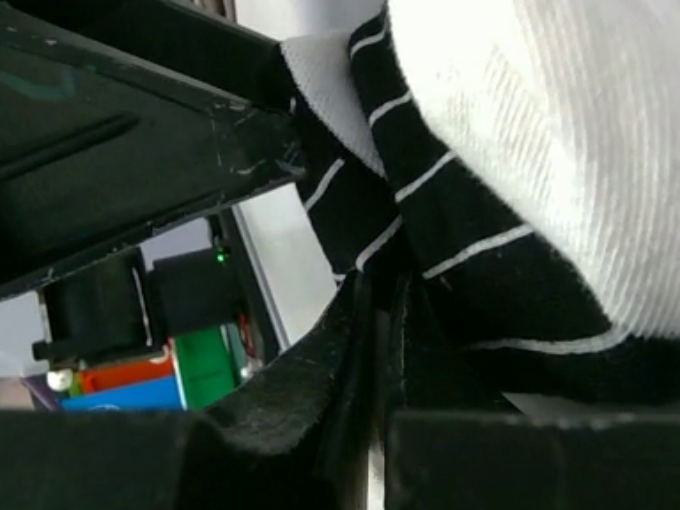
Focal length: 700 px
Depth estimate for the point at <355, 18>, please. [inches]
around 7.0 inches
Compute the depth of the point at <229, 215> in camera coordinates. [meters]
around 0.576 meters
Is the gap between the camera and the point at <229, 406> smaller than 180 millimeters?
yep
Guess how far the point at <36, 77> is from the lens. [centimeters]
around 14.5 centimeters
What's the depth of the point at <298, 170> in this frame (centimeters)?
around 14.4 centimeters
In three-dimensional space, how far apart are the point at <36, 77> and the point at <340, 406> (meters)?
around 0.103 meters
